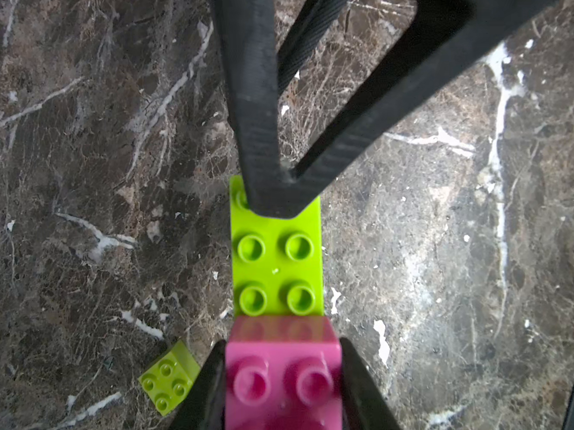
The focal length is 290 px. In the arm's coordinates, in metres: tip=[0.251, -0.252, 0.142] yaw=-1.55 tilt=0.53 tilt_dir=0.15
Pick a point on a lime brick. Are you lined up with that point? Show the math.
Lime brick: at (276, 246)
Going straight down, the gripper lands at: (277, 351)
Offset right in the picture ≈ 0.000 m
Offset up in the picture ≈ 0.032 m
Picture right, in the arm's axes = (cos(yaw), sin(yaw)) = (cos(-1.55), sin(-1.55)) = (0.021, -1.000)
Picture up, in the arm's axes = (-sin(yaw), cos(yaw)) = (1.000, 0.021)
Move = offset right × picture right + offset up × picture up = 0.000 × (0.021, -1.000) + 0.032 × (1.000, 0.021) = (0.032, 0.001) m
New position = tip + move = (0.251, -0.252) + (0.032, 0.001) = (0.283, -0.251) m
Distance to move = √(0.032² + 0.001²) = 0.032 m
Lined up (within 0.02 m)? 0.032 ≥ 0.02, so no
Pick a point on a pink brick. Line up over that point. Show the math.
Pink brick: at (282, 411)
Going straight down, the gripper lands at: (277, 351)
Offset right in the picture ≈ 0.003 m
Offset up in the picture ≈ -0.007 m
Picture right, in the arm's axes = (cos(yaw), sin(yaw)) = (cos(-1.55), sin(-1.55)) = (0.021, -1.000)
Picture up, in the arm's axes = (-sin(yaw), cos(yaw)) = (1.000, 0.021)
Move = offset right × picture right + offset up × picture up = 0.003 × (0.021, -1.000) + (-0.007) × (1.000, 0.021) = (-0.007, -0.003) m
New position = tip + move = (0.251, -0.252) + (-0.007, -0.003) = (0.244, -0.255) m
Distance to move = √((-0.007)² + (-0.003)²) = 0.008 m
Lined up already (within 0.02 m)? 0.008 < 0.02, so yes
